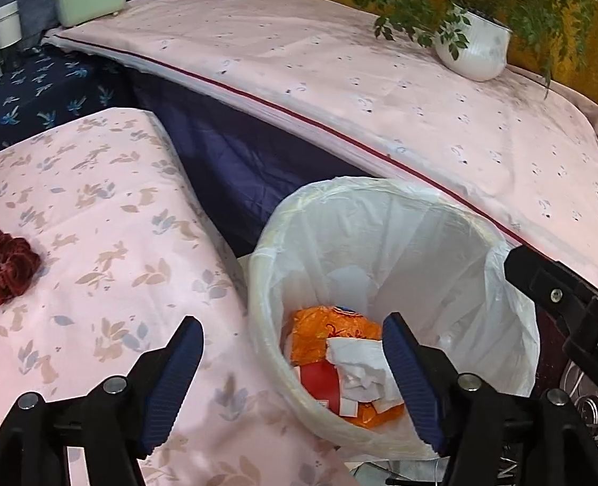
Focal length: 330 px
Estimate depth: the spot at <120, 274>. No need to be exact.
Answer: The depth is 0.23 m.
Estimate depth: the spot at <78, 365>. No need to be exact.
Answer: The depth is 0.18 m.
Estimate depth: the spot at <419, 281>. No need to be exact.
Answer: The depth is 0.37 m.
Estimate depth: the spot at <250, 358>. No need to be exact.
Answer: The depth is 0.20 m.
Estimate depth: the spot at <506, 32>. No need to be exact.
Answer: The depth is 0.44 m.
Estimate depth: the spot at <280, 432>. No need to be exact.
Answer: The depth is 0.18 m.
